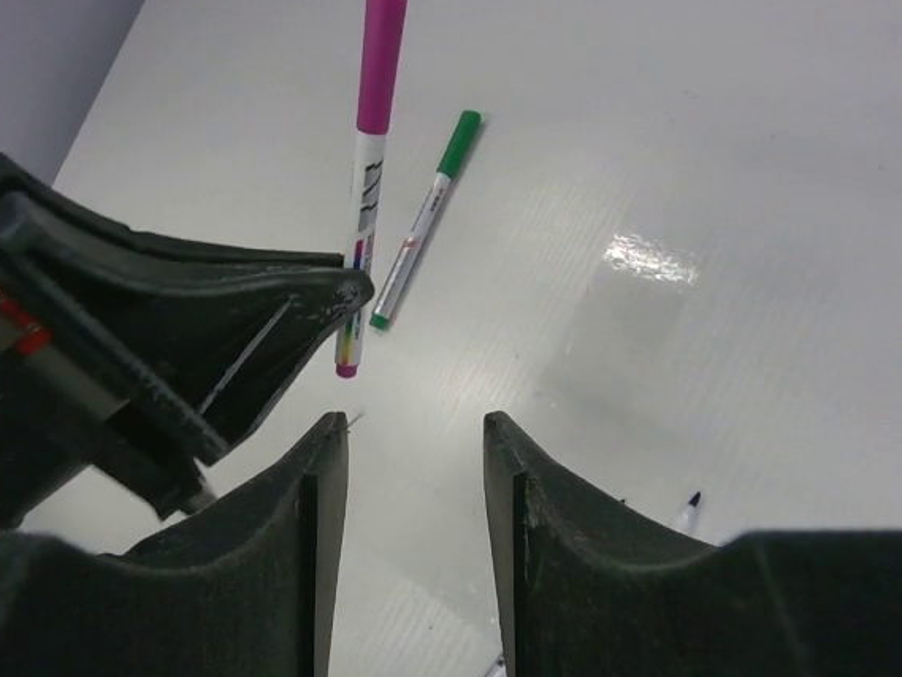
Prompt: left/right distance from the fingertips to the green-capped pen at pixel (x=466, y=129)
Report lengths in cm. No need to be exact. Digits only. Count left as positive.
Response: -3

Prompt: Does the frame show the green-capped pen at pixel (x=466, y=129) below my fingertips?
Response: no

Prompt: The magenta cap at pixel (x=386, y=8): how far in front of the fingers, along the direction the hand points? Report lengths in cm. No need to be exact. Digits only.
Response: 11

